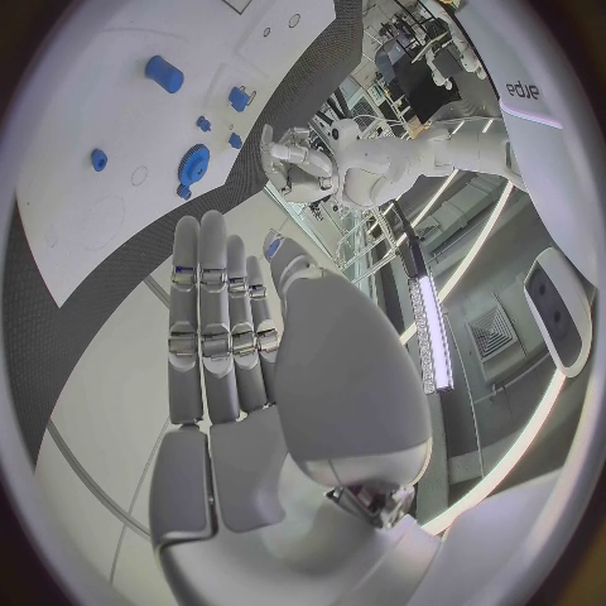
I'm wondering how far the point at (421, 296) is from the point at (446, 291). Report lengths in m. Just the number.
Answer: 1.359
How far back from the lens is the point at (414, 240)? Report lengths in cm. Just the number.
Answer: 63.6
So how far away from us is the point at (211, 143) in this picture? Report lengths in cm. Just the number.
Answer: 22.3
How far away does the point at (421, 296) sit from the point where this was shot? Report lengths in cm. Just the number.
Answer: 57.5
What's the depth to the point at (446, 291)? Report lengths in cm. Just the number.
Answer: 139.7
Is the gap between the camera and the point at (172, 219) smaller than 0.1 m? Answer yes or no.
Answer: No.
